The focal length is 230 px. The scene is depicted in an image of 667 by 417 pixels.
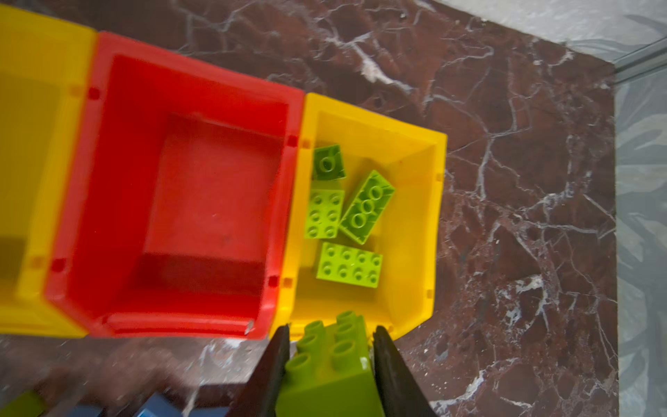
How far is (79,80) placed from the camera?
0.129 m

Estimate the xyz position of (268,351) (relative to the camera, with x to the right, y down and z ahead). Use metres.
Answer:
(-0.021, 0.045, 0.078)

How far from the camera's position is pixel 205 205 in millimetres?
212

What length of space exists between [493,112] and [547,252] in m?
0.200

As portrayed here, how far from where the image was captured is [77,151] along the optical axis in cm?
12.8

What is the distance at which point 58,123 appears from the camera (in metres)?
0.126

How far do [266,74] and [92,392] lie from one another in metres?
0.296

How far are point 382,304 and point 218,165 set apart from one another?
0.658 ft

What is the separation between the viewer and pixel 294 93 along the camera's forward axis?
16.2 cm

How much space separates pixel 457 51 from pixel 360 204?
0.236m

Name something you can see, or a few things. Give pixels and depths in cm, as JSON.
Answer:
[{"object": "end yellow bin", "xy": [415, 253], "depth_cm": 19.9}, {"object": "red bin", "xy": [101, 181], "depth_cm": 13.9}, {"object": "lime green brick", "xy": [327, 364], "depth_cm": 7.7}]

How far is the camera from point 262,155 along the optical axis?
22.7 cm

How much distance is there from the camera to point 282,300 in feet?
0.499

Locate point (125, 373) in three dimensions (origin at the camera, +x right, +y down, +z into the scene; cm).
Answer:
(-17.2, 12.8, 19.4)

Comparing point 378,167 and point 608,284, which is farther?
point 608,284

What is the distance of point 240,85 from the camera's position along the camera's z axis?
15.3cm

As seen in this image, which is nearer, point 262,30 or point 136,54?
point 136,54

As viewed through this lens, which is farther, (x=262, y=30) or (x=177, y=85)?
(x=262, y=30)
